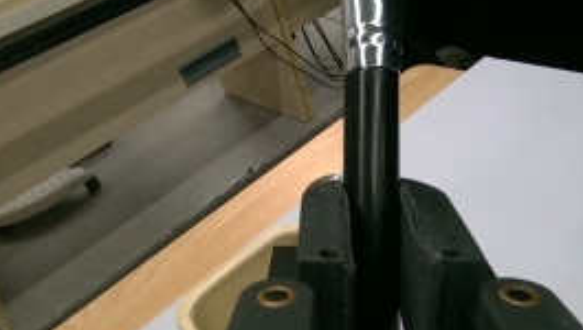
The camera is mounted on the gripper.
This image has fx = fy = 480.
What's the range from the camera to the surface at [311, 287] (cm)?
approx. 7.7 cm
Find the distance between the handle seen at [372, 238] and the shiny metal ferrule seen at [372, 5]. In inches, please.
approx. 2.0 in
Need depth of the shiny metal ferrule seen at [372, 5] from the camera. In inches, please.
approx. 4.1 in
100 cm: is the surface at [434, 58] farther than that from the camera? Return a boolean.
true
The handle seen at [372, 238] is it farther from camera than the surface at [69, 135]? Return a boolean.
false
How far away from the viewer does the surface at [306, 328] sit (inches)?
approx. 2.4 in
